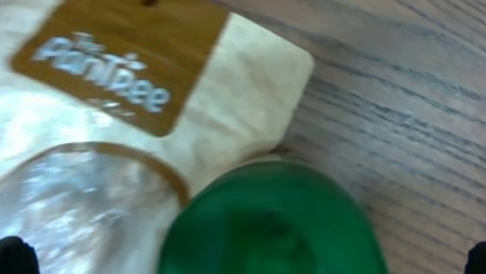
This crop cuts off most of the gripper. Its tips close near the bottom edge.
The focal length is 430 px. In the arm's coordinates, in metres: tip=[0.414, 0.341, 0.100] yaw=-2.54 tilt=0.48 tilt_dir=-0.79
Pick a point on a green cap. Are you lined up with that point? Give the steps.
Green cap: pixel (273, 271)
Spot straight below the gripper: (266, 236)
Offset right in the picture: about 0.002 m
Offset up in the picture: about -0.010 m
Picture right, in the arm's axes = (cos(yaw), sin(yaw)) = (cos(-2.54), sin(-2.54)) = (-0.824, -0.566)
Picture up, in the arm's axes = (-sin(yaw), cos(yaw)) = (0.566, -0.824)
Move = offset right * picture right + offset up * picture up = 0.002 * (-0.824, -0.566) + (-0.010) * (0.566, -0.824) = (-0.007, 0.007) m
Target = tip + move = (0.414, 0.341) + (-0.007, 0.007) = (0.407, 0.348) m
Length of the move = sqrt((-0.007)^2 + 0.007^2) = 0.010 m
Lined up (within 0.02 m)? 0.010 < 0.02, so yes
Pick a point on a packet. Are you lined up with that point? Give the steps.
Packet: pixel (124, 87)
Spot straight below the gripper: (266, 236)
Offset right in the picture: about -0.060 m
Offset up in the picture: about 0.044 m
Picture right, in the arm's axes = (cos(yaw), sin(yaw)) = (cos(-2.54), sin(-2.54)) = (-0.824, -0.566)
Picture up, in the arm's axes = (-sin(yaw), cos(yaw)) = (0.566, -0.824)
Move = offset right * picture right + offset up * picture up = -0.060 * (-0.824, -0.566) + 0.044 * (0.566, -0.824) = (0.074, -0.002) m
Target = tip + move = (0.414, 0.341) + (0.074, -0.002) = (0.488, 0.339) m
Length of the move = sqrt(0.074^2 + (-0.002)^2) = 0.074 m
Lined up (within 0.02 m)? 0.074 >= 0.02, so no
